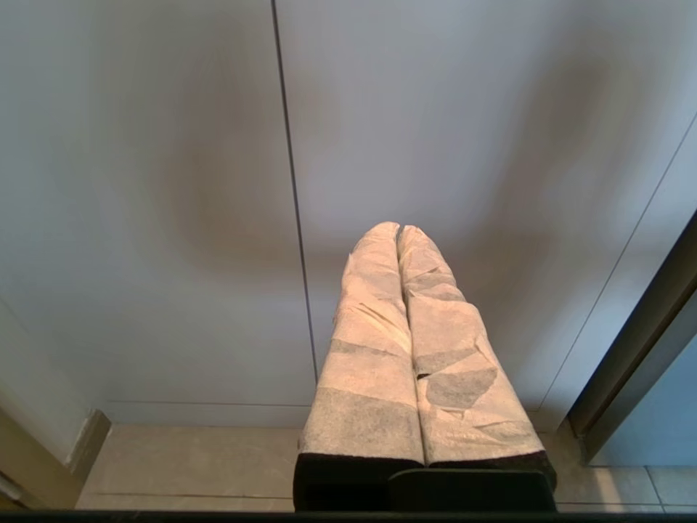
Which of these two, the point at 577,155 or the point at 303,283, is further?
the point at 303,283

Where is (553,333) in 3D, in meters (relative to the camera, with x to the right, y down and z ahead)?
(0.352, 0.124, 0.824)

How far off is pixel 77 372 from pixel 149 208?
477mm

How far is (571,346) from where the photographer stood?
0.848m

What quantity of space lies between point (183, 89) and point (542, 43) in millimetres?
375

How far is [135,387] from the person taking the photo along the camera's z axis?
3.157ft

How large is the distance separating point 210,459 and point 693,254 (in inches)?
38.25

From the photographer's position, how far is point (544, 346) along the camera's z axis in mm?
853

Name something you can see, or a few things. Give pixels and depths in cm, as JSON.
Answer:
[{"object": "cabinet doors", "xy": [179, 181], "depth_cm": 60.1}]

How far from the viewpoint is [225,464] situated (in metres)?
1.018

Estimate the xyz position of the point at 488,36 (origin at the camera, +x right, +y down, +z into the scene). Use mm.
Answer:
(137, -223, 473)

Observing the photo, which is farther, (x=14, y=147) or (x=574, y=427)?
(x=574, y=427)

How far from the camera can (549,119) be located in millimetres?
537

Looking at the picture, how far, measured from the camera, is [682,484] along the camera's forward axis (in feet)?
3.239

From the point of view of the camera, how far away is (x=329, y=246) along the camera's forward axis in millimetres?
684

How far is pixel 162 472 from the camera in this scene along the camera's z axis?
1008 mm

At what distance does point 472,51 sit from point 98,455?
1.080 meters

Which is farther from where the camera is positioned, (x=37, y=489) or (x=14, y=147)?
(x=37, y=489)
